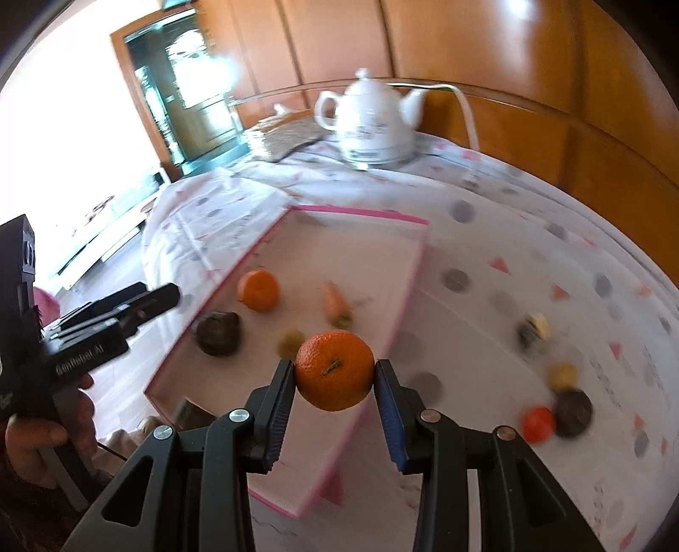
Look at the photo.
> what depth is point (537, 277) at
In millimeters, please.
225 millimeters.
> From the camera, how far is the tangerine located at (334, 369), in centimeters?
10.6 centimeters.
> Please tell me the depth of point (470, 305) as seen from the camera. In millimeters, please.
222 millimeters.
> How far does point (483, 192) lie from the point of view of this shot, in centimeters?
32.9 centimeters.
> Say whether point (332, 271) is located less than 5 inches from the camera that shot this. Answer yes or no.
No.
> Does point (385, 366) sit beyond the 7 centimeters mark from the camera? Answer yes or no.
Yes.
